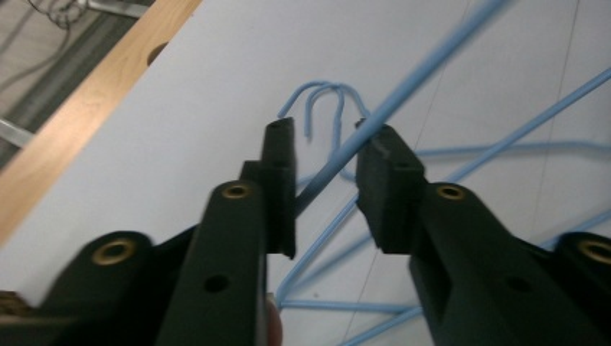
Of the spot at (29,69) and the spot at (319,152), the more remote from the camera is the spot at (29,69).
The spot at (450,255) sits 6.3 cm from the camera.
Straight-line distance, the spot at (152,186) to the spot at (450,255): 27.1 cm.
